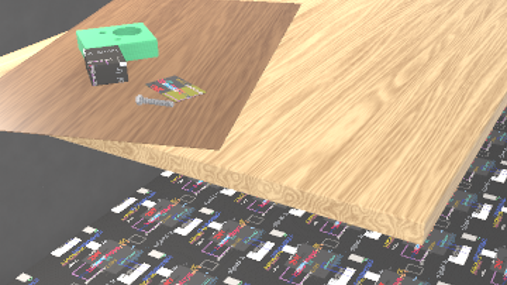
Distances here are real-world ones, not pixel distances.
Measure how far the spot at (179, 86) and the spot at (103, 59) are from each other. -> Around 123 mm
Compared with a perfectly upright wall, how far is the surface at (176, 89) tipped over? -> Around 90°
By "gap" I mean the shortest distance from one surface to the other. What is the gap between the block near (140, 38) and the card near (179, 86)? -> Around 94 mm
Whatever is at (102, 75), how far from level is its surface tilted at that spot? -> Around 90°
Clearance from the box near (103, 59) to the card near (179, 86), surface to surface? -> Around 29 mm
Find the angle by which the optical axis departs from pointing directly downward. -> Around 63°
